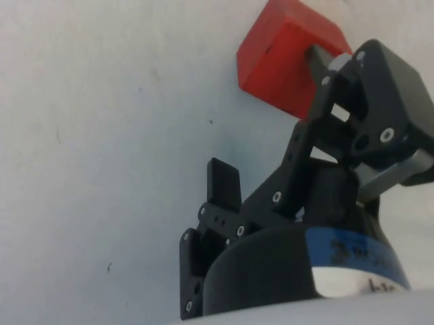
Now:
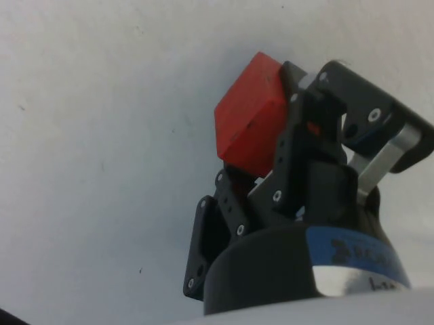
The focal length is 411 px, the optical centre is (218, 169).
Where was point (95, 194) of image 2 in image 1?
[51, 172]
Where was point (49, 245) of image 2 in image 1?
[2, 235]
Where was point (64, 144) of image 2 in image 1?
[10, 107]
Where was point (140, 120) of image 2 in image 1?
[99, 75]
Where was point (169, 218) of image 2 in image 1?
[140, 202]
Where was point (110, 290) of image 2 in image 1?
[75, 290]
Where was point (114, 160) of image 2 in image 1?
[71, 127]
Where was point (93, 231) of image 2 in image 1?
[51, 218]
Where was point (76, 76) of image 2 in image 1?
[19, 16]
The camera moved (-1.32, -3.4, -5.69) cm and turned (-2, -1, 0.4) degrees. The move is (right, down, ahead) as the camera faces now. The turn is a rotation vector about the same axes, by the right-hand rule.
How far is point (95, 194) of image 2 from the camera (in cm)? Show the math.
Same point in image 1: (51, 172)
Lens distortion: small
Without the rotation = (51, 172) rotated by (2, 1, -0.4) degrees = (59, 159)
Shift in x = 59 − 95 = -36 px
Pixels from centre = 59 − 218 = -159 px
Depth = (focal length × move right − pixels from centre × move ahead) / shift = (411 × (-1.32) − (-159) × (-5.69)) / (-36) = (-542.52 − 904.71) / (-36) = -1447.23 / (-36) = 40.2 cm
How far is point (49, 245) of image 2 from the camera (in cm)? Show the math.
Same point in image 1: (2, 235)
Lens distortion: small
Without the rotation = (2, 235) rotated by (2, 1, -0.4) degrees = (13, 221)
Shift in x = 13 − 49 = -36 px
Pixels from centre = 13 − 218 = -205 px
Depth = (focal length × move right − pixels from centre × move ahead) / shift = (411 × (-1.32) − (-205) × (-5.69)) / (-36) = (-542.52 − 1166.45) / (-36) = -1708.97 / (-36) = 47.5 cm
